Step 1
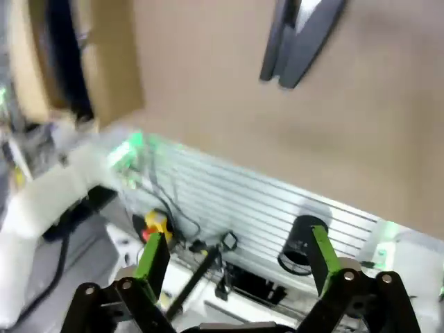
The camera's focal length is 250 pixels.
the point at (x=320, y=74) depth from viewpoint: 0.21 m
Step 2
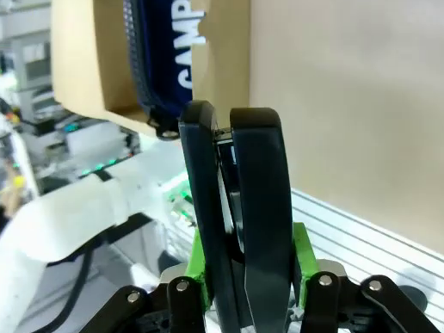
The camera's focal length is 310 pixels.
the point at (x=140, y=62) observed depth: 0.31 m
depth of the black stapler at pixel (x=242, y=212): 0.11 m
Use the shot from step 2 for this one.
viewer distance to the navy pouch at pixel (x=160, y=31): 0.31 m
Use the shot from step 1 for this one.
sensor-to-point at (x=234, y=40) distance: 0.24 m
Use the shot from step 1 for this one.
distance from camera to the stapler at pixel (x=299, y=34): 0.18 m
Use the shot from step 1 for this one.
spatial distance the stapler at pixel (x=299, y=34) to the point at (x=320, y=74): 0.05 m
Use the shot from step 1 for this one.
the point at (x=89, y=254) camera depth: 3.39 m
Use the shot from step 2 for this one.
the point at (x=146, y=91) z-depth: 0.32 m
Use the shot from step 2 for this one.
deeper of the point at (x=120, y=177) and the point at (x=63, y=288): The point at (x=63, y=288)
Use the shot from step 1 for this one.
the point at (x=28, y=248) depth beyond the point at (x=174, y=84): 0.14 m
